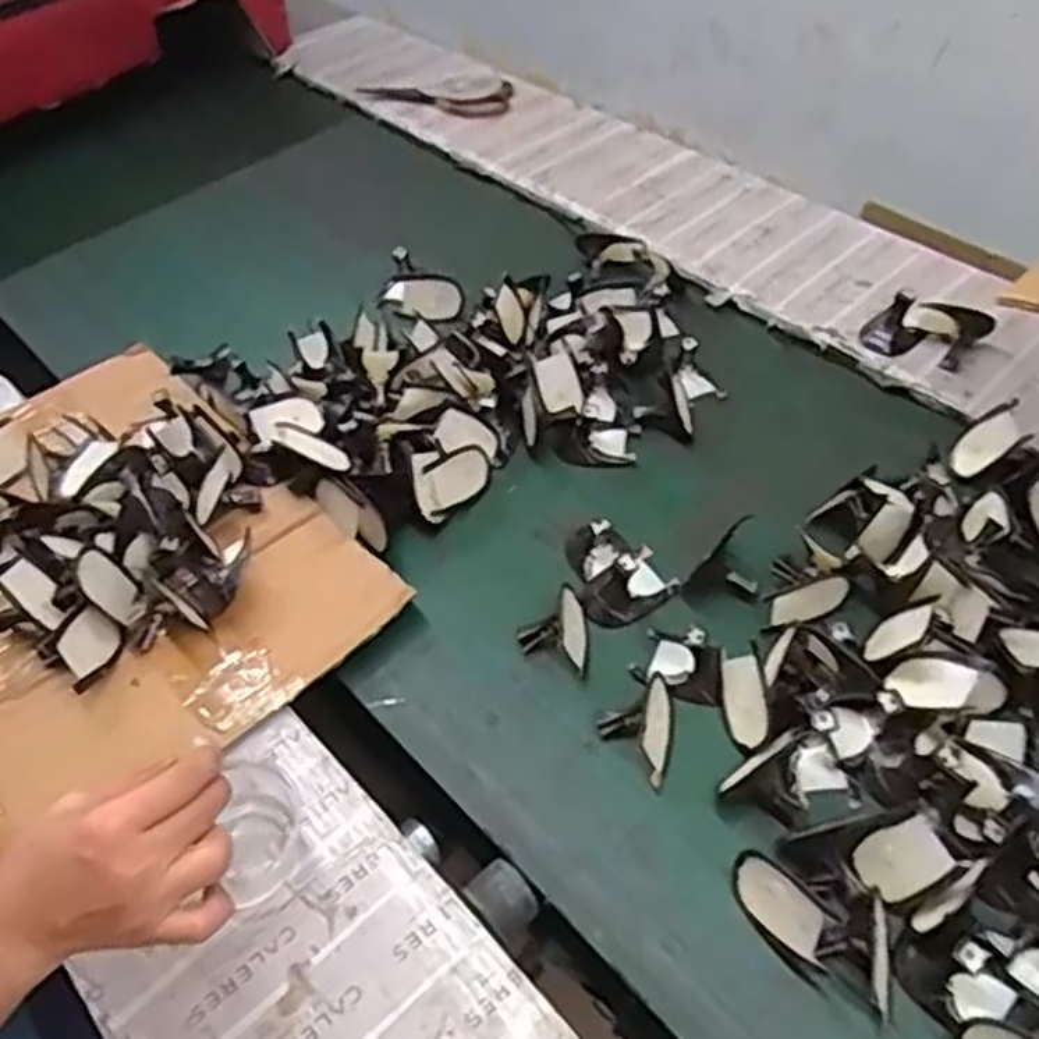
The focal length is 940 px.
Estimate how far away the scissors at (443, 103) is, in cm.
125.8
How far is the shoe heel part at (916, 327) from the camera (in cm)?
86.4
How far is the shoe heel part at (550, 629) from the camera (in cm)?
69.5
